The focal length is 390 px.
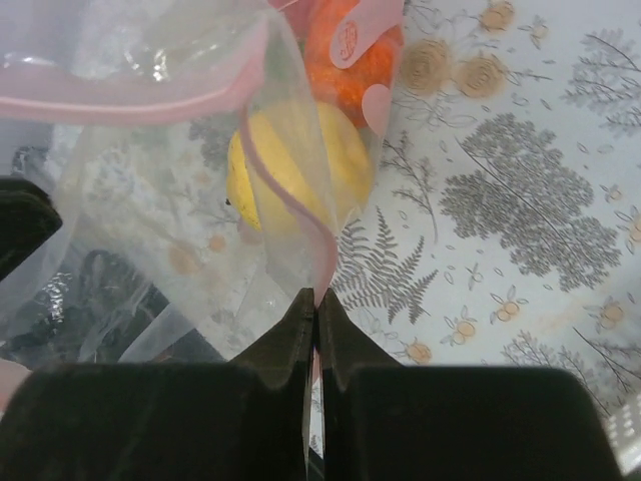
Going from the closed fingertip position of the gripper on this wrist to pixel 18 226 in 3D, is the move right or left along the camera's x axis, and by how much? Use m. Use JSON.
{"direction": "left", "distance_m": 0.074}

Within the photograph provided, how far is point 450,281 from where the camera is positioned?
0.301 metres

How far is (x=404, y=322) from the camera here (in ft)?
1.059

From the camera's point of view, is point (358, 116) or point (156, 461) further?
point (358, 116)

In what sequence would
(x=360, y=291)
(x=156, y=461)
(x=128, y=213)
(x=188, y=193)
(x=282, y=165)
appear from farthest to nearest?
1. (x=128, y=213)
2. (x=188, y=193)
3. (x=360, y=291)
4. (x=282, y=165)
5. (x=156, y=461)

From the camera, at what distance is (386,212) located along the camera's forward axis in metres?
0.316

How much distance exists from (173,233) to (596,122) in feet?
1.264

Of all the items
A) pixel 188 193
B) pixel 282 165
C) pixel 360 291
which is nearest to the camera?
pixel 282 165

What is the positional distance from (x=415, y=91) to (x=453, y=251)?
12.3 centimetres

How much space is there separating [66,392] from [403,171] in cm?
29.4

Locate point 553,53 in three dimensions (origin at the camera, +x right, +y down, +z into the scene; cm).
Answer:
(15.0, -12.3, 25.0)

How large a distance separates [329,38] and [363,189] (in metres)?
0.075

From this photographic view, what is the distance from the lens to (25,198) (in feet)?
0.329

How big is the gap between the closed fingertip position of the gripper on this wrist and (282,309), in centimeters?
23.5

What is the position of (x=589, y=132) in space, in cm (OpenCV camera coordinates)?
(17.1, -7.1, 24.8)

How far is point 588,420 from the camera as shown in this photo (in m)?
0.031

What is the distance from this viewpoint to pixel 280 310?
0.379 metres

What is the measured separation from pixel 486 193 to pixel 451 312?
0.093 m

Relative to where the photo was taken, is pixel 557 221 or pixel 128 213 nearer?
pixel 557 221

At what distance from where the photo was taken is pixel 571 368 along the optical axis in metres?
0.271

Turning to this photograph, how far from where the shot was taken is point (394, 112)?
0.991 ft

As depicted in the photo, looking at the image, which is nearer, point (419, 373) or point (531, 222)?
point (419, 373)

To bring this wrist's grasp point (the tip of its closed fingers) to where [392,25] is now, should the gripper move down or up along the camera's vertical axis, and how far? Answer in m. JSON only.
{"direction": "up", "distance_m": 0.135}

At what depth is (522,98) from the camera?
0.262m

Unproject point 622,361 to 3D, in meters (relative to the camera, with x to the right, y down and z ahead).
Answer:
(0.200, 0.077, 0.257)

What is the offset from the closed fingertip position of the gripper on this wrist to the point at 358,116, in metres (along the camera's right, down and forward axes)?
(0.020, -0.083, 0.047)

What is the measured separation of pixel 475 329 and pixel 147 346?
0.341m
